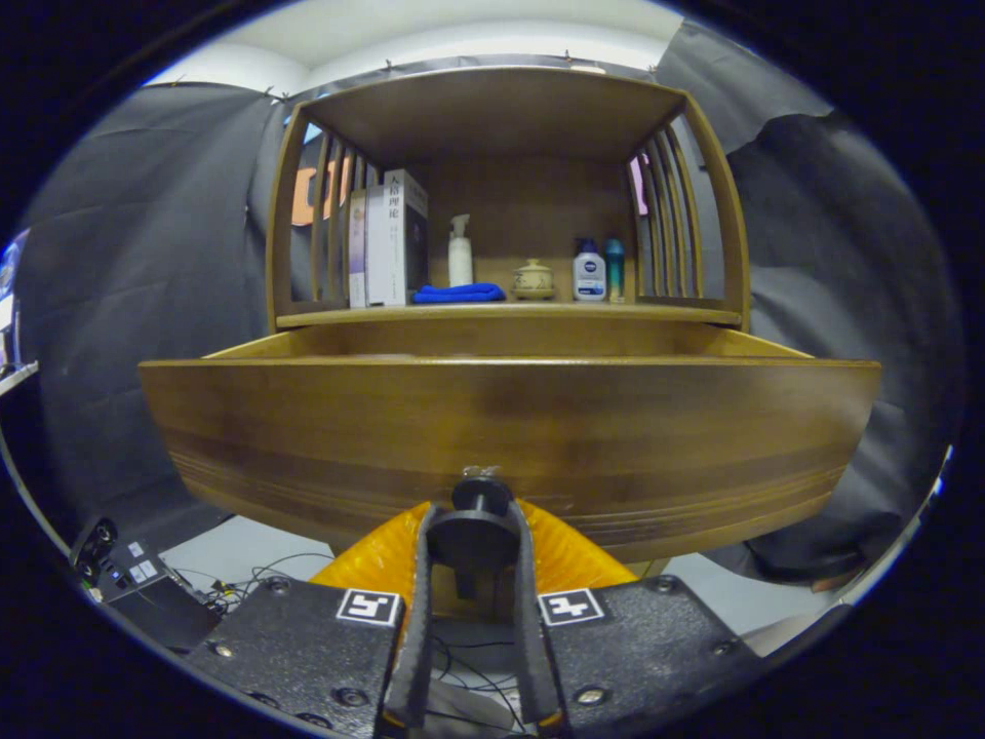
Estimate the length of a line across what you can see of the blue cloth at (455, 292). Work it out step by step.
Actual size ≈ 13.9 cm
Edges: (414, 294), (503, 291)
Apparent size = √((503 - 414)² + (294 - 291)²) = 89 px
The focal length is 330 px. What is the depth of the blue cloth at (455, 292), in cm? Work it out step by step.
Depth = focal length × actual size / apparent size = 330 × 13.9 / 89 = 51.5 cm
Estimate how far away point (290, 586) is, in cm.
5.8
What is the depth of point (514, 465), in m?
0.137
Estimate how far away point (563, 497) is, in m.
0.140
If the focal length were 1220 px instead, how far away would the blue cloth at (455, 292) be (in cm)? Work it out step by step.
Depth = focal length × actual size / apparent size = 1220 × 13.9 / 89 = 190.5 cm
